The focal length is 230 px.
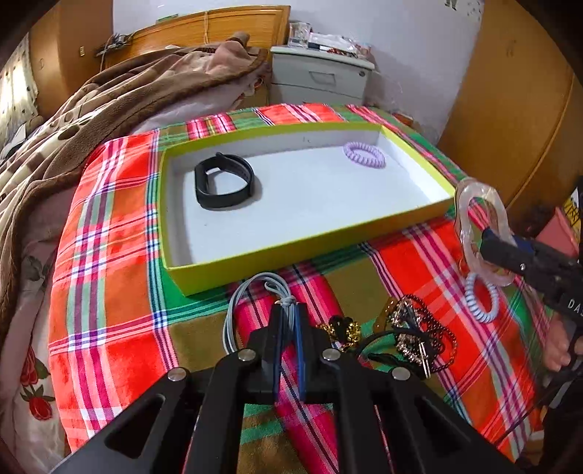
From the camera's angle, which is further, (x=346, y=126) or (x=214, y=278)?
(x=346, y=126)

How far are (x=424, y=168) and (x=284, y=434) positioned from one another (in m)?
0.29

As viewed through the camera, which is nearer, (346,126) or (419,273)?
(419,273)

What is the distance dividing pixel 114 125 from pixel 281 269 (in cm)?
46.8

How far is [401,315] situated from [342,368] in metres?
0.09

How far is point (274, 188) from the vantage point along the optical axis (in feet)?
0.67

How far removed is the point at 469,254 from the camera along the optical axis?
0.13 m

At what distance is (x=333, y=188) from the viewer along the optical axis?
21.5cm

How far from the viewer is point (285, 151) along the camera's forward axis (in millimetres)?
247

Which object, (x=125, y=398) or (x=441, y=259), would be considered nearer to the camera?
(x=125, y=398)

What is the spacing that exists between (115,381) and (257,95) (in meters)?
0.94

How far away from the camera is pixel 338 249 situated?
166 mm

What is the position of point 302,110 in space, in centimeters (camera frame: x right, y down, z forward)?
(2.0, -21.4, 34.0)

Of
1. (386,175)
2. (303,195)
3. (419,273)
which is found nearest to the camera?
(419,273)

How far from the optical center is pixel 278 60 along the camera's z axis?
0.68 m

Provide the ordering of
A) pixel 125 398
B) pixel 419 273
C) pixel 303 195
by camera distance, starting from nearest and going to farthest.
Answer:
pixel 125 398 → pixel 419 273 → pixel 303 195

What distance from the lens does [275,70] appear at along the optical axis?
0.72m

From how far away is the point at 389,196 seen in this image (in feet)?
0.72

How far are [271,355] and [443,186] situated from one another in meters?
0.25

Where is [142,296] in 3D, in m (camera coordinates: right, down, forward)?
(-0.102, 0.040, 0.127)

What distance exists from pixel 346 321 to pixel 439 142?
4.996ft

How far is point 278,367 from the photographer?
7.2 cm

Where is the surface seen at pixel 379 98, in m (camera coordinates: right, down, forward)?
(0.481, -0.765, 1.007)
